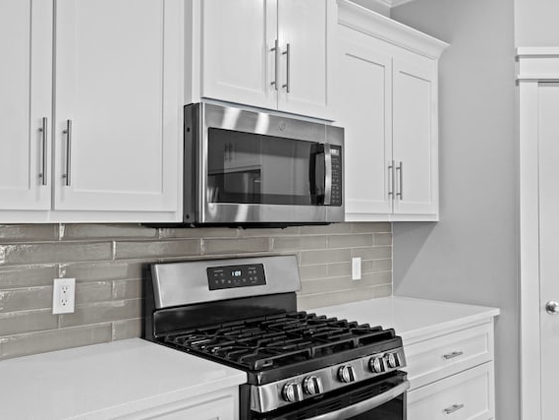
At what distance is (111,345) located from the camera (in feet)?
6.08

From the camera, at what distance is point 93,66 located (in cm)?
156

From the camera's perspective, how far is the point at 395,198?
2.65 m

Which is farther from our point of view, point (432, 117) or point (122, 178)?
point (432, 117)

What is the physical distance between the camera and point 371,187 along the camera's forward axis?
8.32ft

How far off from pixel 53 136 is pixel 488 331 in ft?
7.21

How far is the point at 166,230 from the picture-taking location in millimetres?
2069

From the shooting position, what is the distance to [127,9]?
1.63 m

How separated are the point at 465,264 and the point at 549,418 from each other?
2.75 ft

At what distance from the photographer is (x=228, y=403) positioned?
59.6 inches

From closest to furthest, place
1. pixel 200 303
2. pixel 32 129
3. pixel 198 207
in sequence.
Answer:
pixel 32 129
pixel 198 207
pixel 200 303

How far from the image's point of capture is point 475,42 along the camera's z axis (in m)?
2.83

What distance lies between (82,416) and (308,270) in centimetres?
155

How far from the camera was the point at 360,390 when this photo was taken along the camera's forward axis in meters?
1.79

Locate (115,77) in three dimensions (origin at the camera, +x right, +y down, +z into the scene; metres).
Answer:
(-0.49, -0.40, 1.61)

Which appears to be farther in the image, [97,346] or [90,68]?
[97,346]

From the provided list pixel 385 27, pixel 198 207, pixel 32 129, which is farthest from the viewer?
pixel 385 27

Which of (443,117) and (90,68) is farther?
(443,117)

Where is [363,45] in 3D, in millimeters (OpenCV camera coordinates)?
(387, -761, 2493)

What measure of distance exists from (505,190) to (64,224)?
2.08m

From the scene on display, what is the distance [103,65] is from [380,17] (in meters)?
1.41

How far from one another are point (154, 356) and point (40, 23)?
1045mm

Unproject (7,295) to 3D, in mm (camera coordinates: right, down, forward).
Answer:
(-857, 269, 1672)
